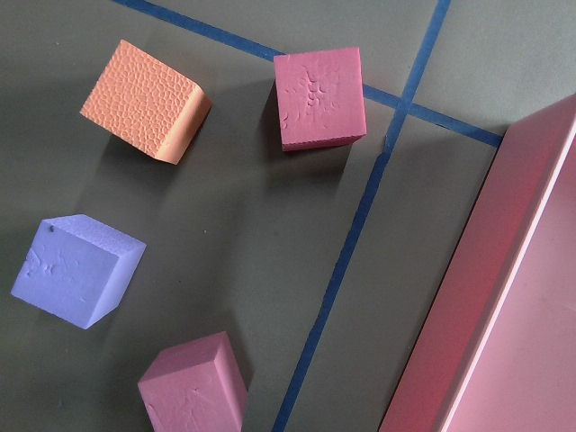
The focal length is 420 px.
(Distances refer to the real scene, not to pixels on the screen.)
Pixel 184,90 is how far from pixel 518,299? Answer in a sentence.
The distance separating pixel 518,299 and pixel 184,90 is roughly 32.1 centimetres.
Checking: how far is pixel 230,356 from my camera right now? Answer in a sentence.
Pixel 230,356 sits 34.7 centimetres from the camera.
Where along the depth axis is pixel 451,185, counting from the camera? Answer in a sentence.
The depth of pixel 451,185 is 35.3 centimetres.
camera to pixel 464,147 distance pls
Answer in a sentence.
The camera sees pixel 464,147 at a depth of 35.1 centimetres.
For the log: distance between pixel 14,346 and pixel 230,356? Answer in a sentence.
As the crow flies, pixel 14,346 to pixel 230,356 is 18.9 centimetres.
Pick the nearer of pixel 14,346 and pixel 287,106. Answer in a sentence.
Depth-wise, of pixel 14,346 and pixel 287,106, the nearer is pixel 287,106.
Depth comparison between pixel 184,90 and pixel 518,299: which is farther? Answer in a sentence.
Of the pair pixel 184,90 and pixel 518,299, the one farther out is pixel 518,299.
